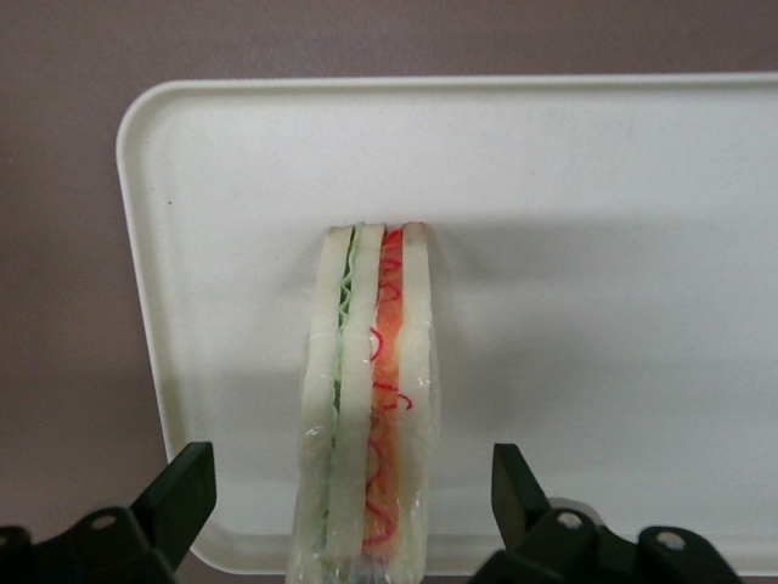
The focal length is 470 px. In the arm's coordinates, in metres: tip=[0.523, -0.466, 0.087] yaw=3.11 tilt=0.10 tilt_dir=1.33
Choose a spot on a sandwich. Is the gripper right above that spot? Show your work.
Sandwich: pixel (371, 389)
Going straight down, the gripper lands at: (357, 449)
Gap right in the picture ≈ 0.004 m
Gap up in the picture ≈ 0.016 m
Picture right, in the arm's axes = (cos(yaw), sin(yaw)) = (cos(3.11), sin(3.11)) = (-1.000, 0.032)
Picture up, in the arm's axes = (-sin(yaw), cos(yaw)) = (-0.032, -1.000)
Move = gap right * picture right + gap up * picture up = 0.004 * (-1.000, 0.032) + 0.016 * (-0.032, -1.000) = (-0.005, -0.016) m
Goal = tip + move = (0.523, -0.466) + (-0.005, -0.016) = (0.518, -0.482) m
Distance to move = sqrt((-0.005)^2 + (-0.016)^2) = 0.017 m
Lined up (within 0.02 m)? 0.017 < 0.02, so yes
